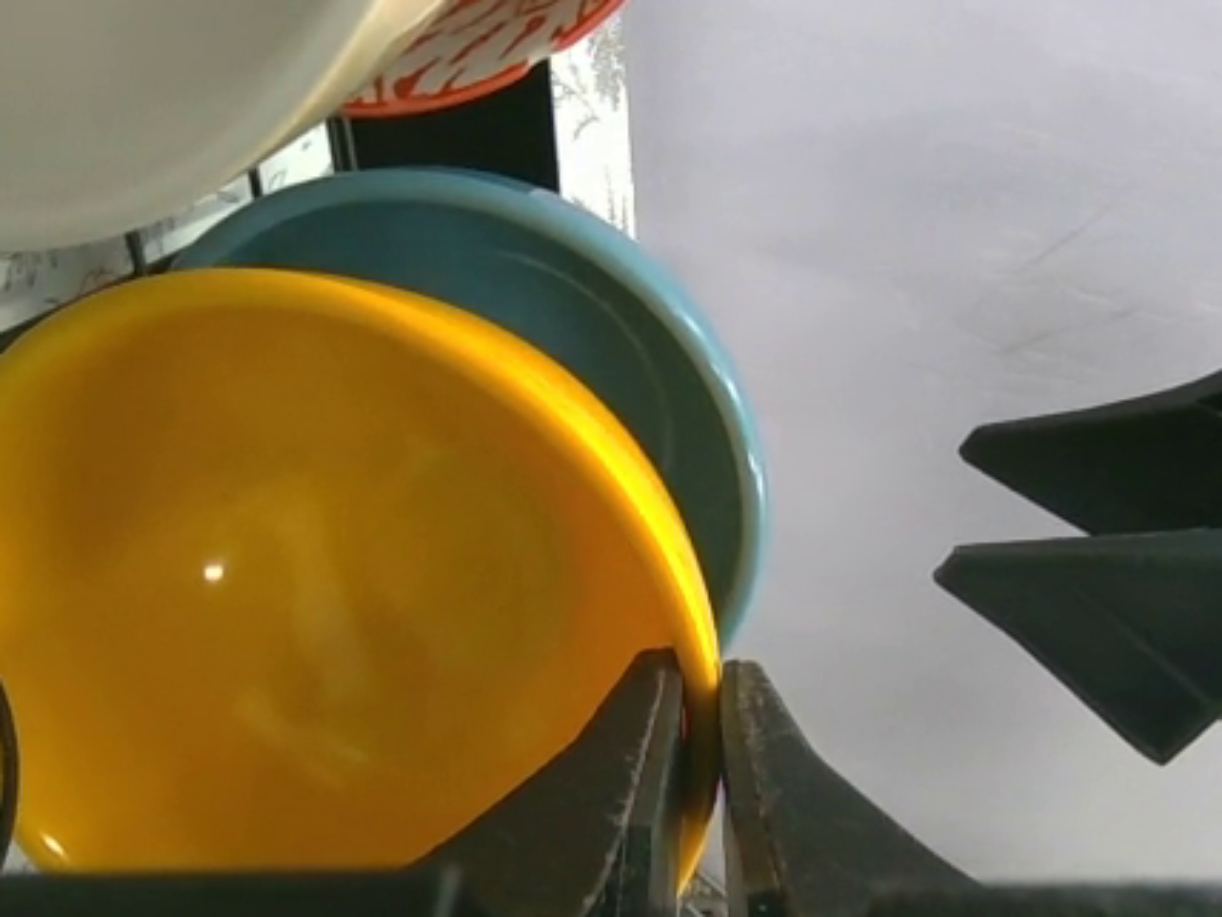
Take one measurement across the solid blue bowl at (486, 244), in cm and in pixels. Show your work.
Physical span ≈ 9.0 cm
Opposite edges: (302, 185), (763, 497)
Apparent span = √((763 - 302)² + (497 - 185)²) = 557 px
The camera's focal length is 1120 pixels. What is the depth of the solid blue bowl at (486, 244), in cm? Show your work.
Depth = focal length · physical span / apparent span = 1120 · 9.0 / 557 = 18.1 cm
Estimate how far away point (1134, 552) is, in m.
0.29
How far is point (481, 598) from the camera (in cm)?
16.5
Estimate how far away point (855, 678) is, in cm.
68.9
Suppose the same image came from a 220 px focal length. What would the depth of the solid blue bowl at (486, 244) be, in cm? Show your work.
Depth = focal length · physical span / apparent span = 220 · 9.0 / 557 = 3.6 cm
